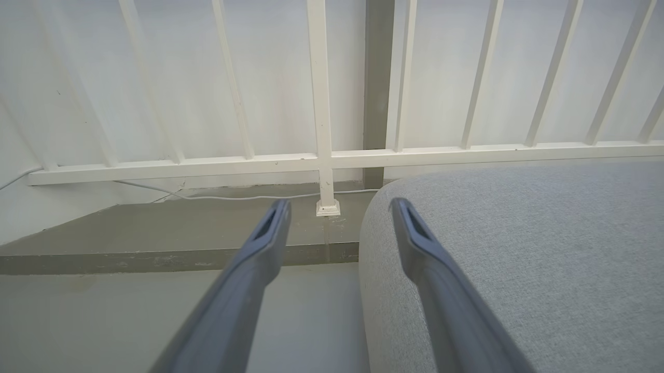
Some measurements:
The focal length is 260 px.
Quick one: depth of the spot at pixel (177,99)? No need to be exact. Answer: 32 in.
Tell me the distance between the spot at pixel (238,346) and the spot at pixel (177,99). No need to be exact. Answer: 37 in.
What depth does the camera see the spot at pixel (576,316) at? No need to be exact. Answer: 7 in.
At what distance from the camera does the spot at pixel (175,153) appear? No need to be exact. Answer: 26 in.
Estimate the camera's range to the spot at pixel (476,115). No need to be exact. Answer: 25 in.
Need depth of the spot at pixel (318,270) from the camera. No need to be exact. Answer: 26 in.
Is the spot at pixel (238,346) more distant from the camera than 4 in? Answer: No.
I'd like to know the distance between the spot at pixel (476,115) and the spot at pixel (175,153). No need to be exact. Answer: 31 in.
